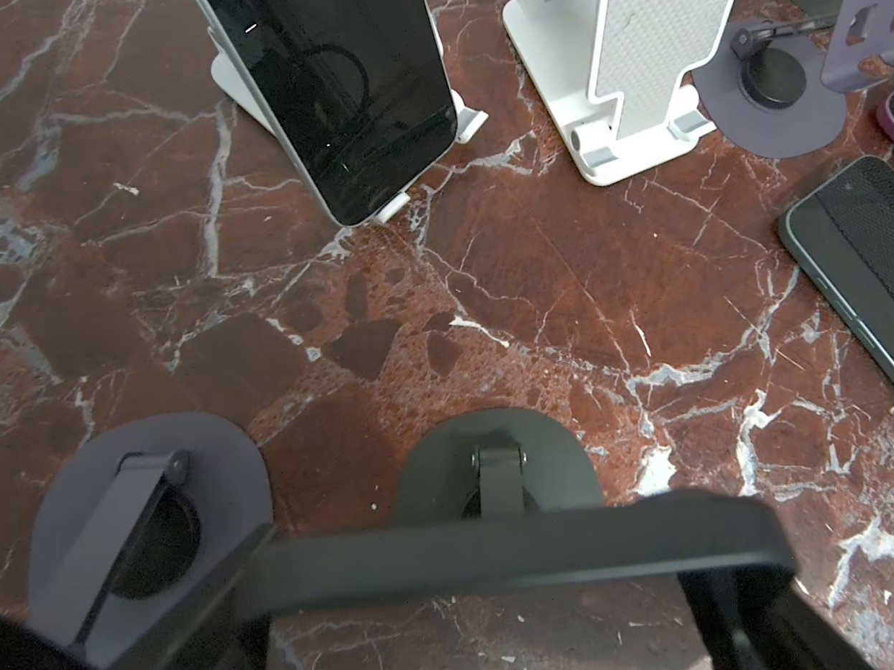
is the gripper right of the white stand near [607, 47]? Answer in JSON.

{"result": false}

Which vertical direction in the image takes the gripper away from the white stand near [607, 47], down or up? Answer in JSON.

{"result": "down"}

